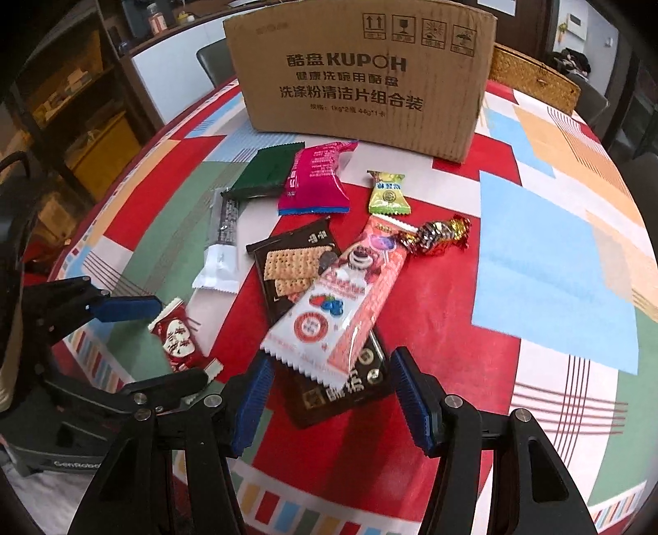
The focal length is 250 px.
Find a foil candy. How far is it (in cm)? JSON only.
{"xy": [436, 237], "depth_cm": 15.0}
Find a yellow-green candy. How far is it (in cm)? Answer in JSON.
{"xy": [387, 194], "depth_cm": 17.7}
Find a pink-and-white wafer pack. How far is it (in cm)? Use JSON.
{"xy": [341, 305], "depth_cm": 11.5}
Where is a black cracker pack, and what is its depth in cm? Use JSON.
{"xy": [296, 268], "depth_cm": 15.0}
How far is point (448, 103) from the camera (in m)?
0.148
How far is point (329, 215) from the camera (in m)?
0.186
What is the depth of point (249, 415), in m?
0.078
